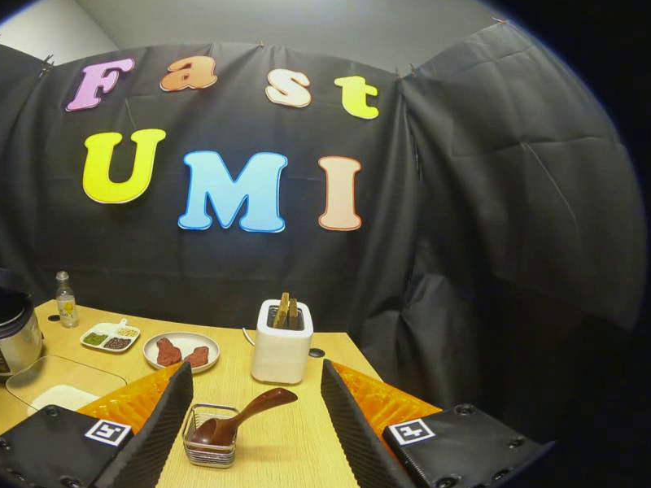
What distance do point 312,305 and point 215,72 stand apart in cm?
109.2

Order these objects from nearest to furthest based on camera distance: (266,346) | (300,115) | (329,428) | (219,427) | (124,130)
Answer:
(219,427), (329,428), (266,346), (124,130), (300,115)

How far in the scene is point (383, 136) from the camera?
995 mm

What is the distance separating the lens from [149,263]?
73.0cm

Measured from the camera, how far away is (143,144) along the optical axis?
0.68 meters

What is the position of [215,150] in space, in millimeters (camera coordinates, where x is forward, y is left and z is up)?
(786, 358, 376)

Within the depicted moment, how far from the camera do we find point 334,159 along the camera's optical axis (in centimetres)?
91.4

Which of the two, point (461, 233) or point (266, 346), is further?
point (461, 233)

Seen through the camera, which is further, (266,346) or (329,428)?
(266,346)

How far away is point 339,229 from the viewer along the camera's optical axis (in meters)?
0.93

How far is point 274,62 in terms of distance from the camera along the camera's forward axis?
2.748ft

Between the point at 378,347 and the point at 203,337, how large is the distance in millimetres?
638

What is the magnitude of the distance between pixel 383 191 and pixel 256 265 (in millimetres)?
570

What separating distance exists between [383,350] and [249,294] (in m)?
0.56

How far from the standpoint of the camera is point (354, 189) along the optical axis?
948 millimetres

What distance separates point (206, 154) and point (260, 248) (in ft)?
1.36

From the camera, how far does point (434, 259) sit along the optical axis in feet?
3.01

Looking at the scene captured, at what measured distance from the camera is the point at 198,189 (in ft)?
2.54

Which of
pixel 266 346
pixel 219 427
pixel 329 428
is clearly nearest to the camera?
pixel 219 427

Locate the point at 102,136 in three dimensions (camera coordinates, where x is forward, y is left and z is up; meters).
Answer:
(0.588, 0.737, 0.465)

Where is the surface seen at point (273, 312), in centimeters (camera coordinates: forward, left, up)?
(59.5, 12.1, -18.7)

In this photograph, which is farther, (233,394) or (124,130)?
(124,130)

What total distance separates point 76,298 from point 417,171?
147.7 cm
